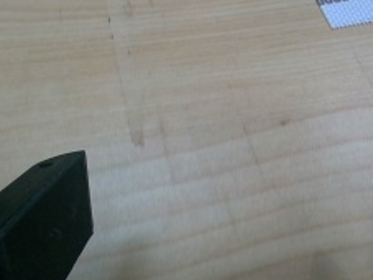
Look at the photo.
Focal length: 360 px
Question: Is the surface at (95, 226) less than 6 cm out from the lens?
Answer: No

